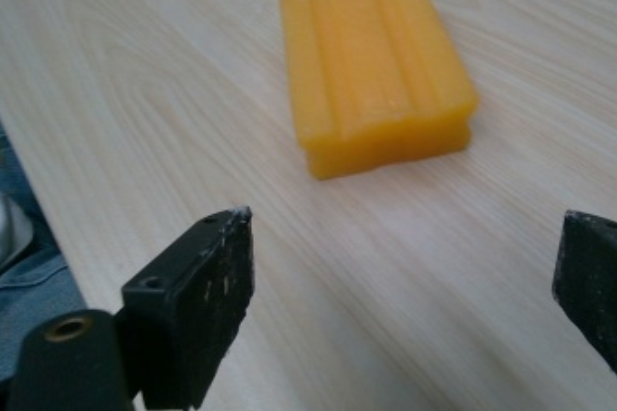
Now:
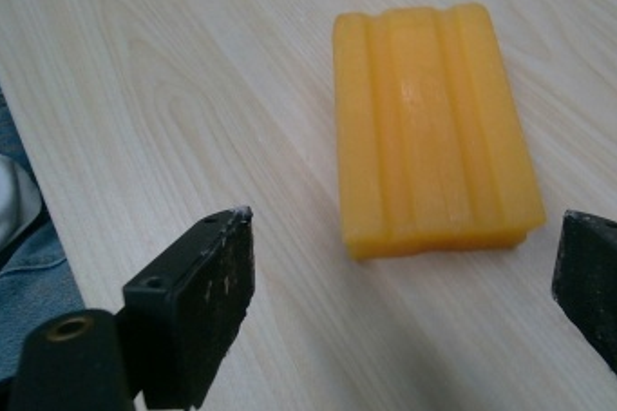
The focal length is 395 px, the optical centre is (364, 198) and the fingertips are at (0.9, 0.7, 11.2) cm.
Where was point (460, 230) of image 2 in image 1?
[402, 117]
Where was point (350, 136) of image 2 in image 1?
[297, 64]
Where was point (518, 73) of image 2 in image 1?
[453, 21]
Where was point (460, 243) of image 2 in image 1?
[410, 143]
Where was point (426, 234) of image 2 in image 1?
[371, 126]
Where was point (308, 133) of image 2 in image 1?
[267, 90]
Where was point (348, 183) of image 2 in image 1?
[298, 98]
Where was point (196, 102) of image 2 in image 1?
[167, 83]
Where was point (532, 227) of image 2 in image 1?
[470, 110]
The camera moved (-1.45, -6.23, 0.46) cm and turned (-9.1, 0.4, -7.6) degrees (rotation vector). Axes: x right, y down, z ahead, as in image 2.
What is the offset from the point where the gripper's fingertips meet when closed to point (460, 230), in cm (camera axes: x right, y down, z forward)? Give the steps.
Same point in image 1: (402, 117)
Lens distortion: small
With the camera's turn undone = (402, 117) rotated by (9.1, -0.4, 7.6) degrees = (416, 55)
Parallax in y = 55 - 230 = -175 px
Pixels from centre = 55 - 198 = -143 px
Depth = (focal length × move down - pixels from centre × move ahead) / parallax = (395 × (-6.23) - (-143) × 0.46) / (-175) = (-2460.85 - (-65.78)) / (-175) = -2395.07 / (-175) = 13.7 cm
Right of the camera = (x - centre x) × depth / focal length = (460 - 364) × 13.7 / 395 = 3.3 cm
Down from the camera = (y - centre y) × depth / focal length = (230 - 198) × 13.7 / 395 = 1.1 cm
From the fingertips = (right, down, depth) - fingertips = (3.3, 1.1, 13.7) - (0.9, 0.7, 11.2) = (2.4, 0.4, 2.5) cm
Would the fingertips close on that exact spot? no
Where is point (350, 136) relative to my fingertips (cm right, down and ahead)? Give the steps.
Same point in image 1: (297, 64)
Lens distortion: small
With the camera's turn undone = (297, 64) rotated by (9.1, -0.4, 7.6) degrees = (313, -19)
Parallax in y = -19 - 136 = -155 px
Pixels from centre = -19 - 198 = -217 px
Depth = (focal length × move down - pixels from centre × move ahead) / parallax = (395 × (-6.23) - (-217) × 0.46) / (-155) = (-2460.85 - (-99.82)) / (-155) = -2361.03 / (-155) = 15.2 cm
Right of the camera = (x - centre x) × depth / focal length = (350 - 364) × 15.2 / 395 = -0.5 cm
Down from the camera = (y - centre y) × depth / focal length = (136 - 198) × 15.2 / 395 = -2.4 cm
From the fingertips = (right, down, depth) - fingertips = (-0.5, -2.4, 15.2) - (0.9, 0.7, 11.2) = (-1.4, -3.1, 4.0) cm
Would the fingertips close on that exact spot? no
